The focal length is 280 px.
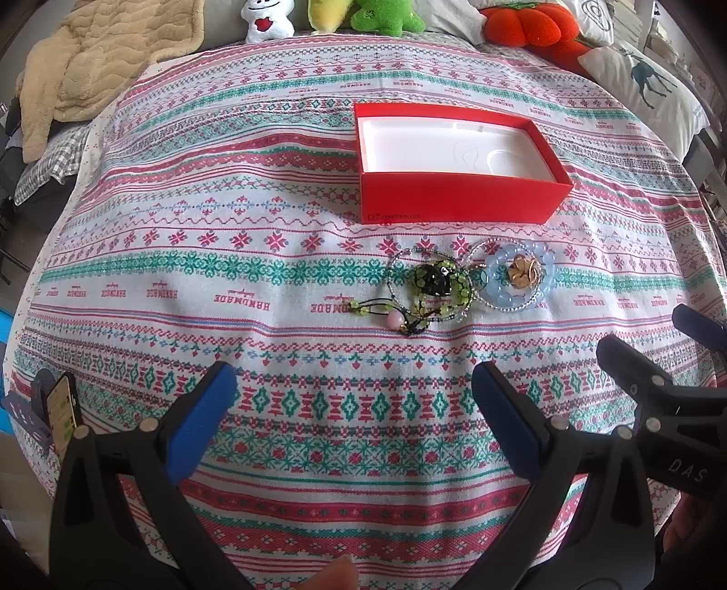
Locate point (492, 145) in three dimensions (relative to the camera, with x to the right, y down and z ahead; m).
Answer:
(0.127, -0.127, 0.207)

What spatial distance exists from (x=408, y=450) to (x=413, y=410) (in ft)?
0.08

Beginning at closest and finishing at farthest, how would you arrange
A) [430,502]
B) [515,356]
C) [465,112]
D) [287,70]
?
[430,502]
[515,356]
[465,112]
[287,70]

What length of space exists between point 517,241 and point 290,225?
0.606 feet

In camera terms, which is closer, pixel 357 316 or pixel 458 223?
pixel 357 316

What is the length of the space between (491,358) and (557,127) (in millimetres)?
381

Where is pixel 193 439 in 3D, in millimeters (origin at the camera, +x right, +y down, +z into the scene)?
(-50, 48, 68)

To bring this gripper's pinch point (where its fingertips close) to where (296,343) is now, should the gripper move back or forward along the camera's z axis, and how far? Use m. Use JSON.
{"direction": "forward", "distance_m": 0.042}

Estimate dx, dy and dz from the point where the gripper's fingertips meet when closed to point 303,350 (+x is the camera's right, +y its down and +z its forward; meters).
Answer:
(-0.030, 0.005, 0.039)

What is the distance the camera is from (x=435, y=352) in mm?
168

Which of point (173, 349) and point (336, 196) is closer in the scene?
point (173, 349)

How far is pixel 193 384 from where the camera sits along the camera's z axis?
0.510 ft

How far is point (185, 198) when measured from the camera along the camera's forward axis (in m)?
0.21

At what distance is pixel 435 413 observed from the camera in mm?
145

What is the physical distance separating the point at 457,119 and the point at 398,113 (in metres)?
0.06

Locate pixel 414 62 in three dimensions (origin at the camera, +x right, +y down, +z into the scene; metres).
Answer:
(0.092, -0.328, 0.305)

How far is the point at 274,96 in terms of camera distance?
30.2 centimetres

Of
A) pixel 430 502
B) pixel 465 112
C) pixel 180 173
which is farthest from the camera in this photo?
pixel 180 173

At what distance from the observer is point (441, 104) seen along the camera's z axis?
280 millimetres

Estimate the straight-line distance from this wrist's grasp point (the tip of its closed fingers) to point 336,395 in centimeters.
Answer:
3.9

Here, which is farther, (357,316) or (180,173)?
(180,173)

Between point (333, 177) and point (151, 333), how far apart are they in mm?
203

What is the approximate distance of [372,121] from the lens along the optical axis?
0.694 feet

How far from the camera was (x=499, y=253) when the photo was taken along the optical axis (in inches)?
7.75

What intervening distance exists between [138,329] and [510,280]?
289 millimetres

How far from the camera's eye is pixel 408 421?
0.14 meters

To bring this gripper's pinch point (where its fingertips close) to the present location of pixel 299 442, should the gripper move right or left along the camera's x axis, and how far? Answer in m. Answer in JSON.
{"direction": "left", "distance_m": 0.030}
